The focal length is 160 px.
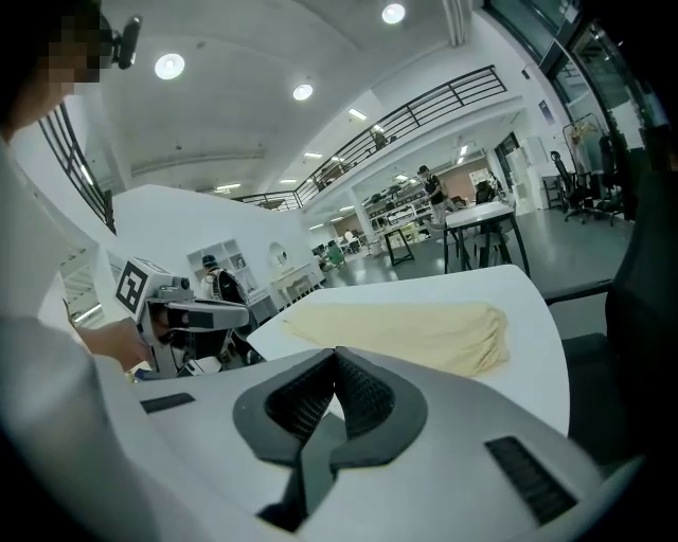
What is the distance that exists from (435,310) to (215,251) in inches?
130.90

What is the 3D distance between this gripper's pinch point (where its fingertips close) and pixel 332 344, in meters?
0.416

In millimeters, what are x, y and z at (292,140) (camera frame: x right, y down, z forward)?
(-1730, -5115, 5313)

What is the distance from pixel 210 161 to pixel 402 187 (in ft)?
23.266

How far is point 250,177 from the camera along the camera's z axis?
22.754 feet

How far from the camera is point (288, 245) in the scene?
408.7 centimetres

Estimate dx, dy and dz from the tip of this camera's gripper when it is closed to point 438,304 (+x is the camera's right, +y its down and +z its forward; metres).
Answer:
(0.322, 0.061, 0.333)

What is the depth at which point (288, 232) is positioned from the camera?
418.5 centimetres

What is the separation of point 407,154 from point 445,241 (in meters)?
3.218

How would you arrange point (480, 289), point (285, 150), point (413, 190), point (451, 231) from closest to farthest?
1. point (480, 289)
2. point (451, 231)
3. point (413, 190)
4. point (285, 150)

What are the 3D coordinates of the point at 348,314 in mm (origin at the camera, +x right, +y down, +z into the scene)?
(48, 192, 631)

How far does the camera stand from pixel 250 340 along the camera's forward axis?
0.773 meters

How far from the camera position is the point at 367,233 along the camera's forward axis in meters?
5.108

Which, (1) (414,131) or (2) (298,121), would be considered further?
(2) (298,121)

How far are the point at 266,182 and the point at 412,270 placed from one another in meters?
8.360

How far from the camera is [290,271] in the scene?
3841mm

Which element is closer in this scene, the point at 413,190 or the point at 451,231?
the point at 451,231

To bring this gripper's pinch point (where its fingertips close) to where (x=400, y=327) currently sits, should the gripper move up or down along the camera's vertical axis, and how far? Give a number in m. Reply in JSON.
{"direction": "down", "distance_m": 0.119}

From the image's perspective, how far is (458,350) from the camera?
0.819ft

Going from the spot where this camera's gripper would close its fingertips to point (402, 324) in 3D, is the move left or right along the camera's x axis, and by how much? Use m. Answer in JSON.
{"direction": "right", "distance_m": 0.199}

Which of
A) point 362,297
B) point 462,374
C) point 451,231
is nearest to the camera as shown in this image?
point 462,374

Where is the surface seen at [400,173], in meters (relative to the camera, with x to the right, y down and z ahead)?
(2.362, -3.447, 5.104)

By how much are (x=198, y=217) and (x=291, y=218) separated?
2447 millimetres

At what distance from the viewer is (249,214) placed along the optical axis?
3.343 meters

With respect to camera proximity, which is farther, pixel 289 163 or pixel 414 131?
pixel 289 163

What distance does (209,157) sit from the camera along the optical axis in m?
4.371

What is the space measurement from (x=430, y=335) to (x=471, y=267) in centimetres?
221.1
